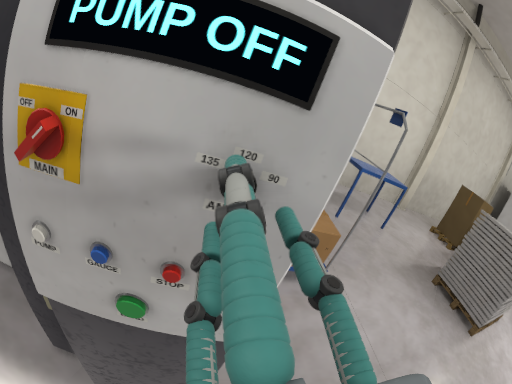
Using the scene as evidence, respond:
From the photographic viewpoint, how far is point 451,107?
14.374ft

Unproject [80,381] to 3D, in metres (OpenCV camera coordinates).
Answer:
(-0.851, 0.918, 0.688)

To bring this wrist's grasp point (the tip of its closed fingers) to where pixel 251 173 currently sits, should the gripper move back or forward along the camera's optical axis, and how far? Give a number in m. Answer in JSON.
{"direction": "back", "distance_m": 0.049}

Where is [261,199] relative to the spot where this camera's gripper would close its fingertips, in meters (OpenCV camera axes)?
(0.012, -0.008, 0.057)

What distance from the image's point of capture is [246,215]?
0.083 meters

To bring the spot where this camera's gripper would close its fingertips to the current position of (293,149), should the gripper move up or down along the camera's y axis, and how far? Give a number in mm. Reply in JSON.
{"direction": "up", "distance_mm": 54}

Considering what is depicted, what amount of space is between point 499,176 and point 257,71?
37.032 ft

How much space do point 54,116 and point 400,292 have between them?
309.8 cm

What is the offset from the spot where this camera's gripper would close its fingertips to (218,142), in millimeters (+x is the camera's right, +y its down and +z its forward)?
(-25, -58, 25)

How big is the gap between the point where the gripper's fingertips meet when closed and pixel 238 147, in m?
0.062

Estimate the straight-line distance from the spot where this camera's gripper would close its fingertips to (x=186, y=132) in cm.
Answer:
8.5

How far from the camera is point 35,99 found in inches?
5.84

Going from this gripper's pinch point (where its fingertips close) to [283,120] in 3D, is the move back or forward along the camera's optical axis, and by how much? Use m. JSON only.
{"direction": "forward", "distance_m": 0.023}

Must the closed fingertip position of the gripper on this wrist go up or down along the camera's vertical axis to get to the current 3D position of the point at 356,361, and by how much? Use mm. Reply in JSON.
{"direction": "down", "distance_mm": 58}

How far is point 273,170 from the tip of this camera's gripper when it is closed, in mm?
61

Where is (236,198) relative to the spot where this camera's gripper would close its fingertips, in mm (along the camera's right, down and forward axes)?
(-1, -13, -75)

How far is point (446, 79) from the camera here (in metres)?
4.267

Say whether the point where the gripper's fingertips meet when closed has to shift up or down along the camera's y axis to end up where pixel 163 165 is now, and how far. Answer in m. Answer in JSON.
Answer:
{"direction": "up", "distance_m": 0.039}

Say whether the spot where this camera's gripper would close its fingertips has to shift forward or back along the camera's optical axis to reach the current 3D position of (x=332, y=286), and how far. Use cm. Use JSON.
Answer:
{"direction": "back", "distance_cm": 5.6}

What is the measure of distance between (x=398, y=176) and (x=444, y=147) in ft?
5.935
